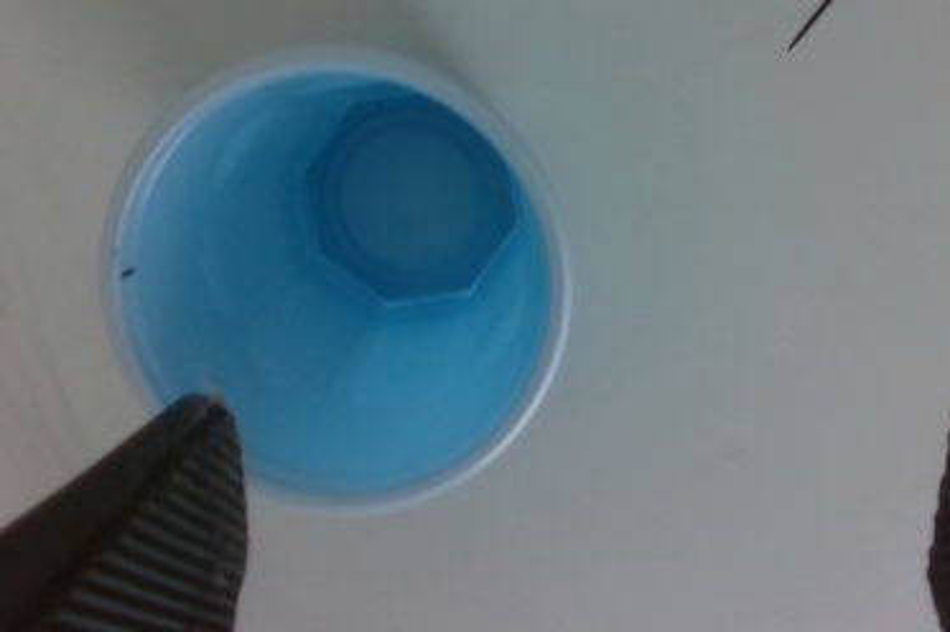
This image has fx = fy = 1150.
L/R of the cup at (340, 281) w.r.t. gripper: left
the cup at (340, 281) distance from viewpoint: 0.241 metres
